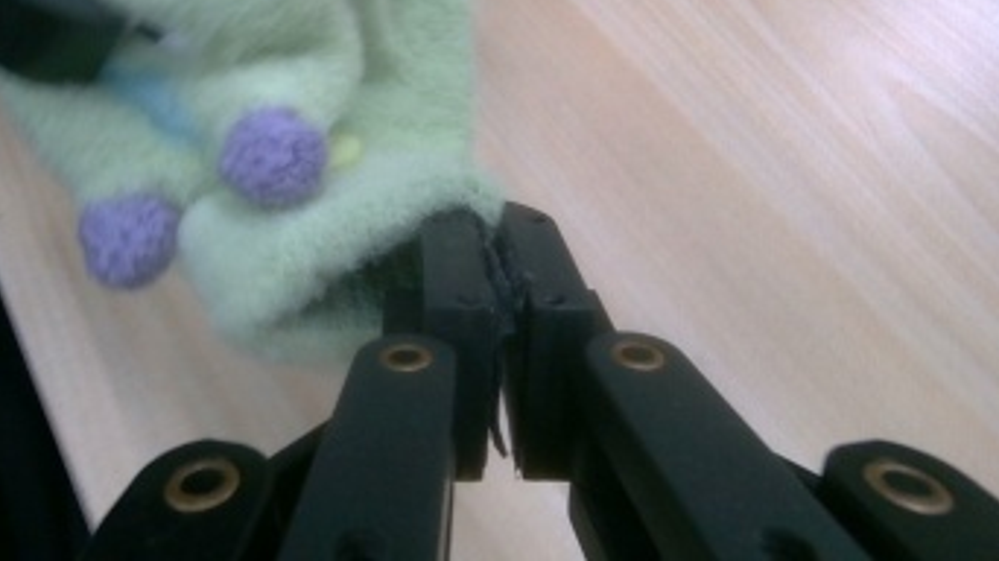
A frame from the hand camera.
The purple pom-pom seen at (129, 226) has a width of 0.6 in.
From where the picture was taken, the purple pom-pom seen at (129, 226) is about 3.9 in away.
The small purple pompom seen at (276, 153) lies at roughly 3.8 in from the camera.
